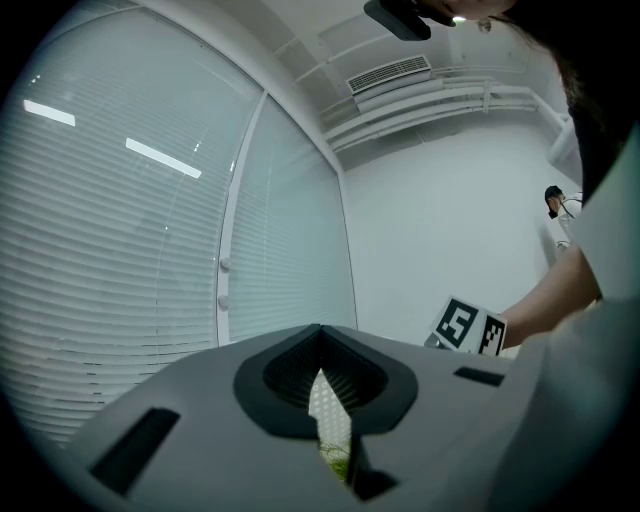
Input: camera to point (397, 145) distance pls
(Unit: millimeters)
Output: That's 1552 mm.
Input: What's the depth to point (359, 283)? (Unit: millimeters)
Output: Depth: 1281 mm.
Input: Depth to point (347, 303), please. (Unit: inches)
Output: Depth: 43.4 in.
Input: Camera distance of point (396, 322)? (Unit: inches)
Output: It's 42.3 in away.
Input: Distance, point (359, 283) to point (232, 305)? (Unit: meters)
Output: Roughly 1.071 m.
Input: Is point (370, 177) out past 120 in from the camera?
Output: Nope
